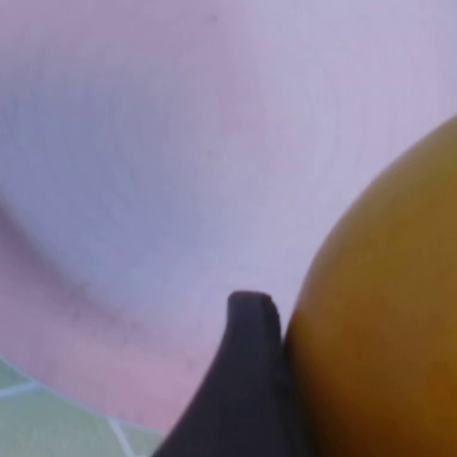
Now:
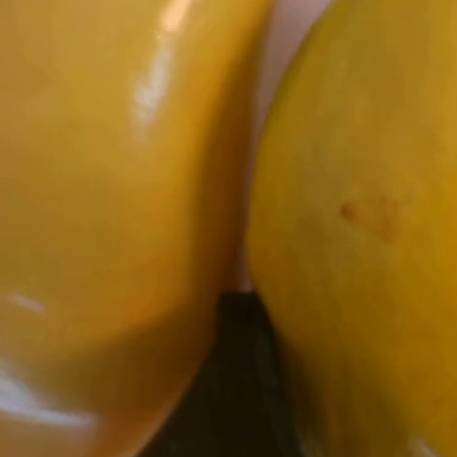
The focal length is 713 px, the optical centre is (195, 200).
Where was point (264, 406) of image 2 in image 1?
on the gripper
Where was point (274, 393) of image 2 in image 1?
on the gripper
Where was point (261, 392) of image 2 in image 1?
on the gripper
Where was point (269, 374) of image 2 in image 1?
on the gripper
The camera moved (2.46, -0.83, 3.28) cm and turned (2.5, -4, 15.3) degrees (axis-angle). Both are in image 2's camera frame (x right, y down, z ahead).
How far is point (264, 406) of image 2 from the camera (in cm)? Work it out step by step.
In image 1: it moves with the camera, so can't triangulate
Depth ≈ 7.7 cm
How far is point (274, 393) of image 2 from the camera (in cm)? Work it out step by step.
In image 1: it moves with the camera, so can't triangulate
Depth ≈ 8.1 cm
